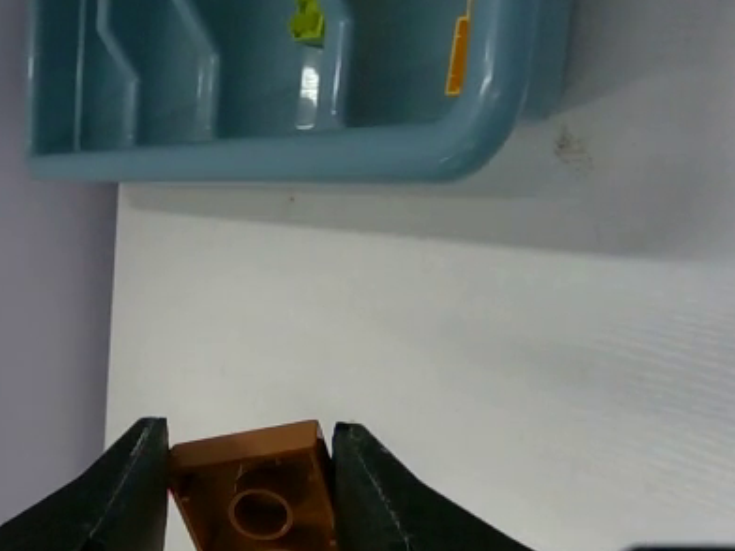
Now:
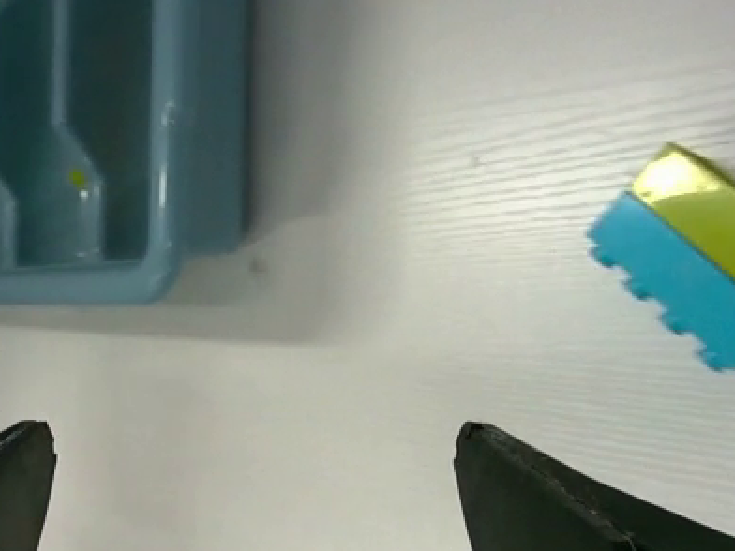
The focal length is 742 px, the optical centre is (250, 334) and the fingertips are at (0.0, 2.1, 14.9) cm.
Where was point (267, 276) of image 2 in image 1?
[583, 156]
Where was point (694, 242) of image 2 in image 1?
out of view
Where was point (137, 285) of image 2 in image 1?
[432, 151]
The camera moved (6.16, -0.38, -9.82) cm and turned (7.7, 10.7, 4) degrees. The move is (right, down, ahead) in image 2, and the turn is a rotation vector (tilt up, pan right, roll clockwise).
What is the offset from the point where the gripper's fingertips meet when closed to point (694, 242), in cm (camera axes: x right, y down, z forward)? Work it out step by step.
Same point in image 1: out of view, so can't triangulate
Estimated depth ≈ 22.2 cm
Right of the camera ≈ 13.5 cm
Down from the camera ≈ -2.8 cm
From the fingertips = (right, down, depth) − fingertips = (13.5, -2.8, 22.2) − (0.0, 2.1, 14.9) = (13.5, -4.9, 7.3) cm
If I closed now, would that point be between the fingertips? no
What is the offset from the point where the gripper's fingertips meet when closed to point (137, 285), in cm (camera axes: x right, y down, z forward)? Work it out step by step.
Same point in image 1: (432, 151)
Lens distortion: small
With the camera's turn undone = (432, 151) rotated by (-7.7, -10.7, -4) degrees = (278, 251)
Disparity in x = 278 − 137 = 141 px
Pixels from centre = 278 − 250 = 28 px
Depth = (focal length × move right − pixels from centre × move ahead) ÷ disparity = (742 × 6.16 − 28 × (-9.82)) ÷ 141 = (4570.72 − (-274.96)) ÷ 141 = 4845.68 ÷ 141 = 34.4 cm
Right of the camera = (x − centre x) × depth ÷ focal length = (137 − 250) × 34.4 ÷ 742 = -5.2 cm
Down from the camera = (y − centre y) × depth ÷ focal length = (285 − 334) × 34.4 ÷ 742 = -2.3 cm
From the fingertips = (right, down, depth) − fingertips = (-5.2, -2.3, 34.4) − (0.0, 2.1, 14.9) = (-5.2, -4.4, 19.5) cm
If I closed now, would that point be between the fingertips? no
